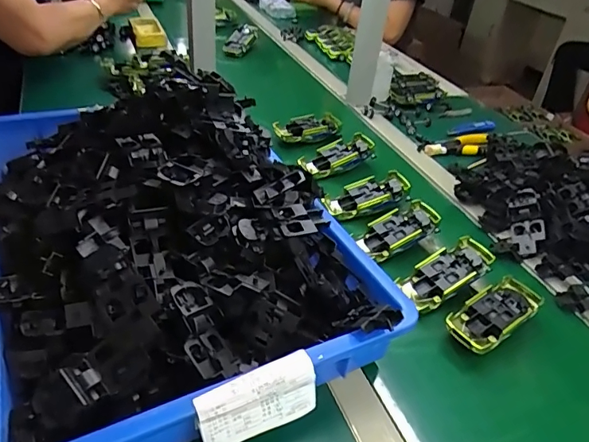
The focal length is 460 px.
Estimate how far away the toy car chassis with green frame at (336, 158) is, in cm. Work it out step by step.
Edges: (305, 170), (372, 140)
Physical size across the line of sight ≈ 12.7 cm
Size in pixels = √((372 - 305)² + (170 - 140)²) = 73 px
Depth = focal length · physical size / size in pixels = 460 · 12.7 / 73 = 80.0 cm
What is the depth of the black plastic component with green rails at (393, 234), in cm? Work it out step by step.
Edges: (362, 250), (434, 210)
Physical size across the line of sight ≈ 11.5 cm
Size in pixels = √((434 - 362)² + (250 - 210)²) = 82 px
Depth = focal length · physical size / size in pixels = 460 · 11.5 / 82 = 64.5 cm
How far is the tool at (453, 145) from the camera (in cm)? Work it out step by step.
Edges: (418, 148), (487, 143)
Physical size across the line of sight ≈ 13.3 cm
Size in pixels = √((487 - 418)² + (148 - 143)²) = 69 px
Depth = focal length · physical size / size in pixels = 460 · 13.3 / 69 = 88.7 cm
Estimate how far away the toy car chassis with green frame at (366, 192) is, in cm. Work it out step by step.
Edges: (328, 211), (408, 181)
Physical size across the line of sight ≈ 13.1 cm
Size in pixels = √((408 - 328)² + (211 - 181)²) = 85 px
Depth = focal length · physical size / size in pixels = 460 · 13.1 / 85 = 70.9 cm
